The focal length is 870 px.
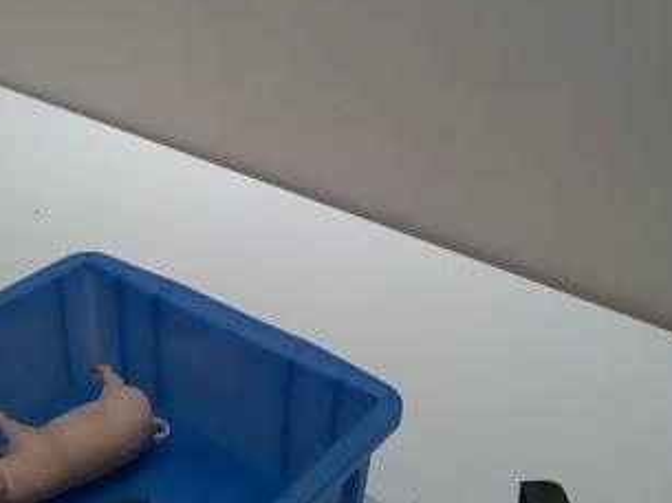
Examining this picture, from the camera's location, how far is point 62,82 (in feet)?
2.40

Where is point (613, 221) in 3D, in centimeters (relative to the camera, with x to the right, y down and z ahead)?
(16.5, -1.7, 52.4)

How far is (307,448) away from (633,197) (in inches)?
10.27

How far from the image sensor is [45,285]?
385 mm

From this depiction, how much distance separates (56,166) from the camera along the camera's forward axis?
0.64 metres

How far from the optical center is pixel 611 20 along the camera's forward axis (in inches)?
18.94

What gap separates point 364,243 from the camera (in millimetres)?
578

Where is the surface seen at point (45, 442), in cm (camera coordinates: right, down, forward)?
(-12.0, 7.9, 35.2)

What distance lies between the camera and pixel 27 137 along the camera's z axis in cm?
68.0

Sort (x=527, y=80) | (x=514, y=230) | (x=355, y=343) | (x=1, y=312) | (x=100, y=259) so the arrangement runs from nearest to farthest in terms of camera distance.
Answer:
(x=1, y=312) → (x=100, y=259) → (x=355, y=343) → (x=527, y=80) → (x=514, y=230)

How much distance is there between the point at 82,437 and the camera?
359 mm

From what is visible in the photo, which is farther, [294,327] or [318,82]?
[318,82]

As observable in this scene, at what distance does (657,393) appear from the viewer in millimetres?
467

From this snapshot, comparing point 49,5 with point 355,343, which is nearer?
point 355,343

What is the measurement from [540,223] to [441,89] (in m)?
0.10

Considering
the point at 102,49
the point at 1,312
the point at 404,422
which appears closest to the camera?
the point at 1,312

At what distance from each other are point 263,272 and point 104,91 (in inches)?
10.37

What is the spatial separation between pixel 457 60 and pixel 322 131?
0.12 metres

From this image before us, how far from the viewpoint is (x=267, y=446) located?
38.2 cm

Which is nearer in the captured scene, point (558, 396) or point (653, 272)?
point (558, 396)

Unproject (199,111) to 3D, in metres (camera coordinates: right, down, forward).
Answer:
(-0.104, -0.106, 0.664)

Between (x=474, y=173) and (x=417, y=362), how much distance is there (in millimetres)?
148

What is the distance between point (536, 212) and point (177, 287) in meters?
0.26
